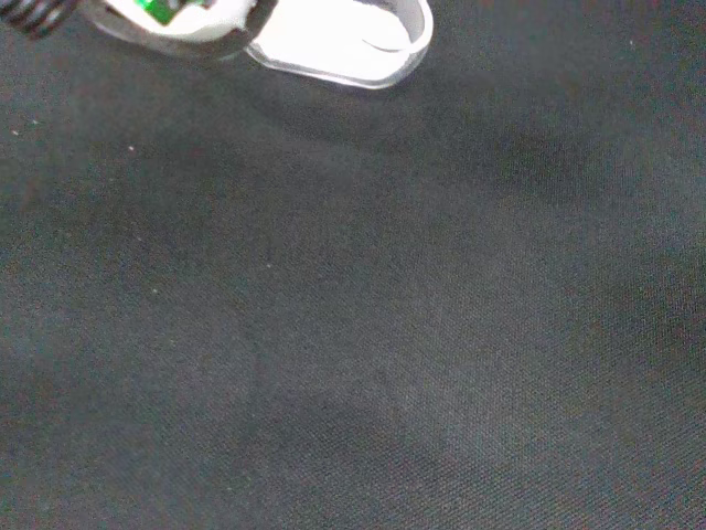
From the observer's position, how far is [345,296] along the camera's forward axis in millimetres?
170

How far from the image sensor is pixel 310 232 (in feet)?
0.58

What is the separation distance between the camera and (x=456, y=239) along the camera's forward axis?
180 mm

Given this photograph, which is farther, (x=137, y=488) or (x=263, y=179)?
(x=263, y=179)

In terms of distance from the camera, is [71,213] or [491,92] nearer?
[71,213]

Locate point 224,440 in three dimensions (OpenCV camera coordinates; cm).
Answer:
(-2.9, 3.9, 15.1)

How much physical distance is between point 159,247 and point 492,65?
0.377ft

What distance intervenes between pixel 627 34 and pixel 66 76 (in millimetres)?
174

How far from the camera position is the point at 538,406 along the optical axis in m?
0.16

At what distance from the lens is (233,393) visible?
15.6 cm

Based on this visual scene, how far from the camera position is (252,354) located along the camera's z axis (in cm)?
16.1

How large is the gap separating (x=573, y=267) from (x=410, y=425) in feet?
0.20

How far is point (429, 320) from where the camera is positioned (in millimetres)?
168

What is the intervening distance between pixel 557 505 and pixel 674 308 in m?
0.06

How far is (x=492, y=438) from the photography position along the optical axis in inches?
6.09

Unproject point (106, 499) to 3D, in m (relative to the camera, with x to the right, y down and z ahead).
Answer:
(-0.053, 0.050, 0.144)

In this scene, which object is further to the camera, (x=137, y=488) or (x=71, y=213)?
(x=71, y=213)

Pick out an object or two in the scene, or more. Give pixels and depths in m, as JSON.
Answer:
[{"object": "weighing funnel", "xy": [348, 38], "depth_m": 0.200}]
